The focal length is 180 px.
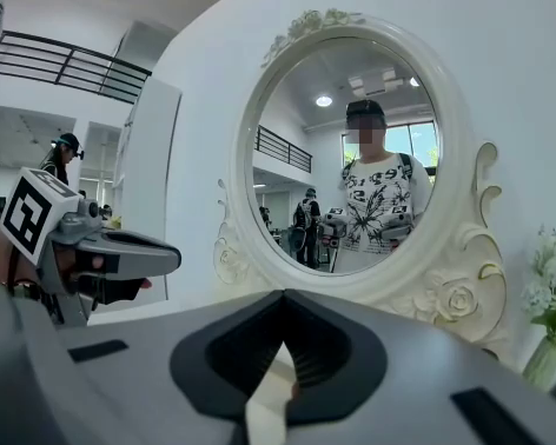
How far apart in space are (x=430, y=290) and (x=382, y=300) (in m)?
0.079

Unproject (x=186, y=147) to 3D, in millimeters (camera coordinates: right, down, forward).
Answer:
(-406, -321, 692)

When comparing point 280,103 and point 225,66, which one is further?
point 225,66

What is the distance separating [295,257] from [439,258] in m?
0.265

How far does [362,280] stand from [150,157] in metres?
1.184

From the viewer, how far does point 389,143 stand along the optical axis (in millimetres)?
268

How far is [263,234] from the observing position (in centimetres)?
44.0

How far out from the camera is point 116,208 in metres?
1.139

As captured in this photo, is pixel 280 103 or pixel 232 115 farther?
pixel 232 115

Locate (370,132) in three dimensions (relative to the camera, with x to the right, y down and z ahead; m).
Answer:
(0.178, -0.170, 0.290)

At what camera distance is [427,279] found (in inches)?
8.61

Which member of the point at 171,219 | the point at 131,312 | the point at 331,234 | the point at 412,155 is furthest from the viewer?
the point at 171,219

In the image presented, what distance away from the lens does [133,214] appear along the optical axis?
856 mm

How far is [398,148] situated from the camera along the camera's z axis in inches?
10.12

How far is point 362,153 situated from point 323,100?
16.3 centimetres

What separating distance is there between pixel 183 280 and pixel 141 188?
1.978 feet

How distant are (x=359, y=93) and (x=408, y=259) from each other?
0.330 m

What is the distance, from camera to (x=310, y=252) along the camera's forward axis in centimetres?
36.4

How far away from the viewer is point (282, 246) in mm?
407

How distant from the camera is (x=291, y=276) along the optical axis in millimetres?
361

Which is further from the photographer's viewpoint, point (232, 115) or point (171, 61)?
point (171, 61)

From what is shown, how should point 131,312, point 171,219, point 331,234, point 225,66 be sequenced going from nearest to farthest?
point 331,234, point 131,312, point 225,66, point 171,219

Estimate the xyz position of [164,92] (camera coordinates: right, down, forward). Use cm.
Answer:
(-75.2, -82.0, 85.9)
